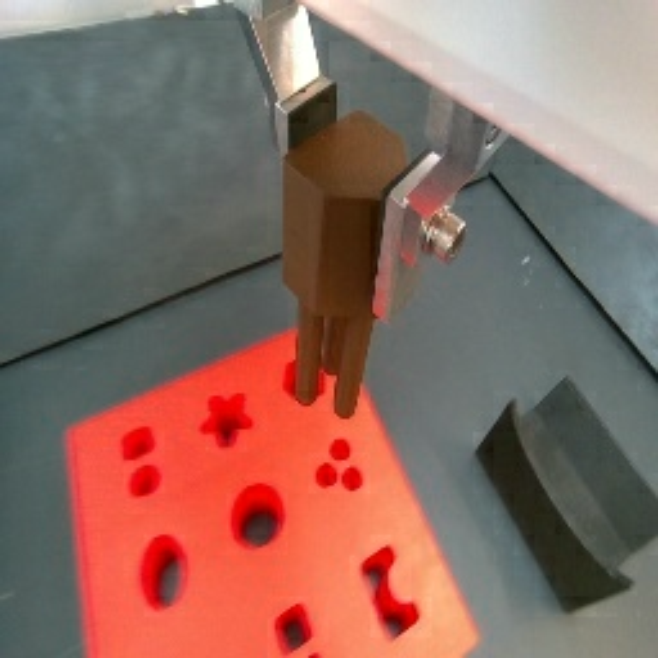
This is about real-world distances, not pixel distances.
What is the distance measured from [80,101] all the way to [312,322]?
35.2cm

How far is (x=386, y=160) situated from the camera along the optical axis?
133 millimetres

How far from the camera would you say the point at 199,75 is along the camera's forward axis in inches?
16.33

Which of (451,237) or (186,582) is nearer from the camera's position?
(451,237)

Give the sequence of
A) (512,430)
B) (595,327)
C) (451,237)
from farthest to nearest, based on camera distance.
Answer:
1. (595,327)
2. (512,430)
3. (451,237)

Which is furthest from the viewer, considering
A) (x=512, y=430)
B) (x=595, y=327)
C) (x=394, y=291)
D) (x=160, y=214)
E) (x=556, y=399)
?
(x=595, y=327)

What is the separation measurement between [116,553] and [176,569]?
49mm

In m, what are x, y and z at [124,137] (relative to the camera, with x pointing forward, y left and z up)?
(0.396, 0.195, 0.145)

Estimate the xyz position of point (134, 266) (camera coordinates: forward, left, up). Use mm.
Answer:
(415, 193, 51)

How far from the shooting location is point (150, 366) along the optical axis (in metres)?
0.399

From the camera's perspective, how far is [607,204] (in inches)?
19.43

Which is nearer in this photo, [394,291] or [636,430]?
[394,291]

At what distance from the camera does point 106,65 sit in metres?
0.383

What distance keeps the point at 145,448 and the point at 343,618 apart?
0.183 metres

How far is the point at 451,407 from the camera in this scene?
40.4cm

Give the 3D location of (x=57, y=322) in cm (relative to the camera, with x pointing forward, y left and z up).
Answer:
(39.5, 26.1, 0.7)

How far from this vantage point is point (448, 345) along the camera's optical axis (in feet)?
1.441

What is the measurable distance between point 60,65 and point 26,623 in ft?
1.165

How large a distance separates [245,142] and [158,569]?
12.77 inches

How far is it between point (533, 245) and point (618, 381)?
162 millimetres

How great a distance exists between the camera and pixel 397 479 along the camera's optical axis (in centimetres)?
31.3

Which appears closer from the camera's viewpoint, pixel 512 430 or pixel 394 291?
pixel 394 291

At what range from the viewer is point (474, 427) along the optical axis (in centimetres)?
39.5
